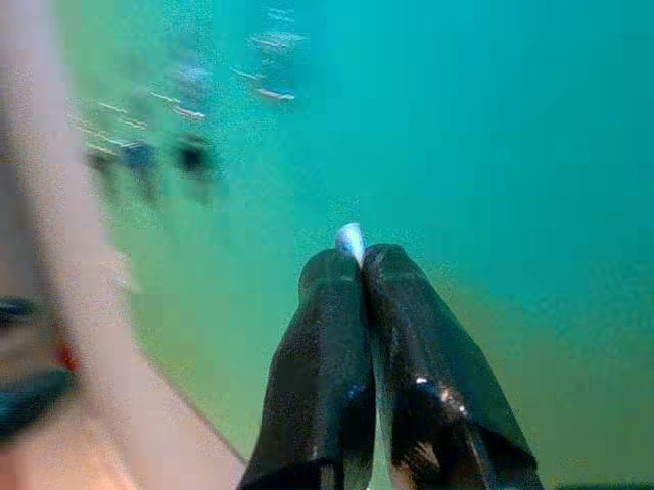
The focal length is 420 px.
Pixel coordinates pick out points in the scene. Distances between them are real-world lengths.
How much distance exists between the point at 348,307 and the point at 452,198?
0.079m

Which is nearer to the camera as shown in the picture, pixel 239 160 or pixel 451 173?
pixel 451 173

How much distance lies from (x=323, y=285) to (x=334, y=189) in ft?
0.348

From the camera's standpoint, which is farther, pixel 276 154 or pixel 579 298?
pixel 276 154

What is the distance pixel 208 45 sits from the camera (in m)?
0.231

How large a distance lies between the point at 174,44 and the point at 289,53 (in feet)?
0.414

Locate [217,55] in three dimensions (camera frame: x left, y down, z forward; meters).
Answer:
(0.060, -0.101, 0.227)

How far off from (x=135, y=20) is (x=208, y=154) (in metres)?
0.127

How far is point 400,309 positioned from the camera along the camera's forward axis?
0.228 feet

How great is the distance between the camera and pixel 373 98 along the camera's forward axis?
15.1cm

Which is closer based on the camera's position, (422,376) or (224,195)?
(422,376)

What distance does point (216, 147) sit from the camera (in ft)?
0.834

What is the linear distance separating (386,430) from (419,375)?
0.054ft

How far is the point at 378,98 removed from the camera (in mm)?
149

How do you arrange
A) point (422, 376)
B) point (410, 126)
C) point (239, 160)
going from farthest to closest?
point (239, 160) > point (410, 126) > point (422, 376)

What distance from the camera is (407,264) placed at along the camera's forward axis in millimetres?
85

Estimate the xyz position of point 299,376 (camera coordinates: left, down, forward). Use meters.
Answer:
(0.004, 0.020, 0.061)

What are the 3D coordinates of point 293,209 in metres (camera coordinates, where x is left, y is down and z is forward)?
(0.017, -0.015, 0.209)

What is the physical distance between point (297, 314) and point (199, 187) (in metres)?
0.231

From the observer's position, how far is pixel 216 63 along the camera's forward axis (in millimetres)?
229

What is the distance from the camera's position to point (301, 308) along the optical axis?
76 mm

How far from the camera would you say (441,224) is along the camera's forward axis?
0.463 ft

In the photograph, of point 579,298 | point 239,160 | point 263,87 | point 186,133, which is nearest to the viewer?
point 579,298
